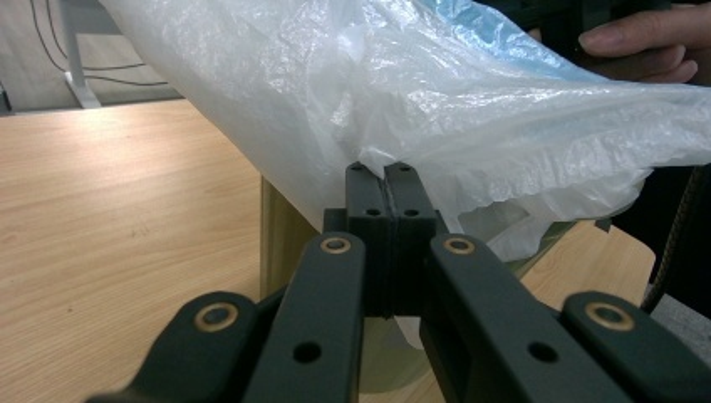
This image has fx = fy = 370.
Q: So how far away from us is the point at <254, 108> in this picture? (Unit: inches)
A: About 6.0 in.
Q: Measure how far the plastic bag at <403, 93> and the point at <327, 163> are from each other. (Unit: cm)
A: About 4.1 cm.
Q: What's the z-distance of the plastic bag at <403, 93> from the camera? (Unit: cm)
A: About 13.8 cm.
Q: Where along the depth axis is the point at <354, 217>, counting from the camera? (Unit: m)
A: About 0.087 m.
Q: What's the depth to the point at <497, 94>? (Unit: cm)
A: About 13.6 cm.
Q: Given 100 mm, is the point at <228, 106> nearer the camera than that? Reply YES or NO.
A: NO.
